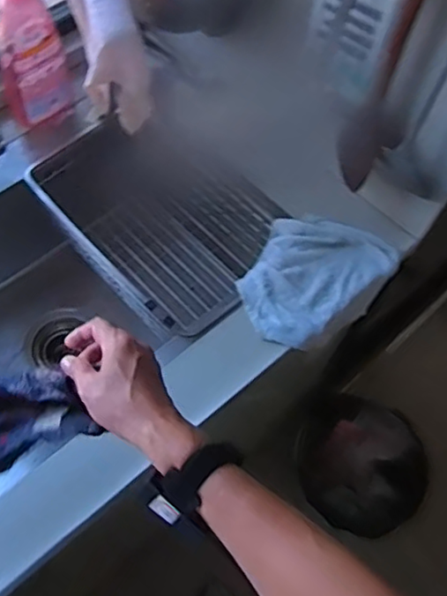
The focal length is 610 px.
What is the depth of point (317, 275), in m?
0.815
